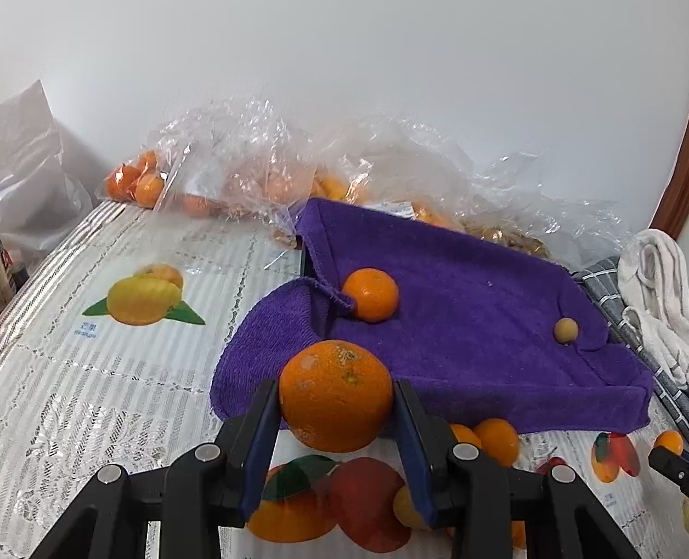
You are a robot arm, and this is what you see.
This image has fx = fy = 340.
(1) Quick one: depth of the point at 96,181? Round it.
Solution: Somewhere near 40 cm.
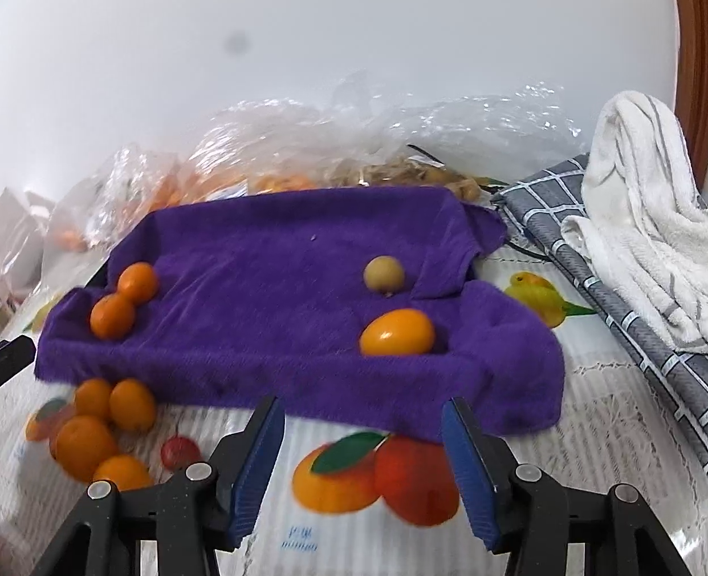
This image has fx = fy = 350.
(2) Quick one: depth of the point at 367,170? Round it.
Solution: Somewhere near 35 cm.
